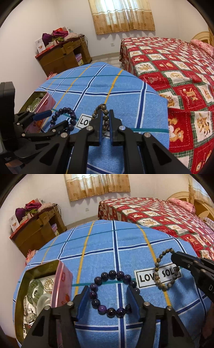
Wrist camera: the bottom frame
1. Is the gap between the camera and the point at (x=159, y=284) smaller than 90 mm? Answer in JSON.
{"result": false}
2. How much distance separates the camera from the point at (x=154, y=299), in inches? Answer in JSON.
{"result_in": 4.3}
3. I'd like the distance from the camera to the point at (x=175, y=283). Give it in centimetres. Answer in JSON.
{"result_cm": 10.9}
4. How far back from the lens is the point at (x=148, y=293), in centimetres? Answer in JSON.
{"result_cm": 11.7}
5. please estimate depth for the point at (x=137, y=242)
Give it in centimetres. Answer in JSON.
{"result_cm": 18.1}
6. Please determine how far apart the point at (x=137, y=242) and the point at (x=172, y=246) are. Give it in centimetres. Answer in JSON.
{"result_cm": 8.7}
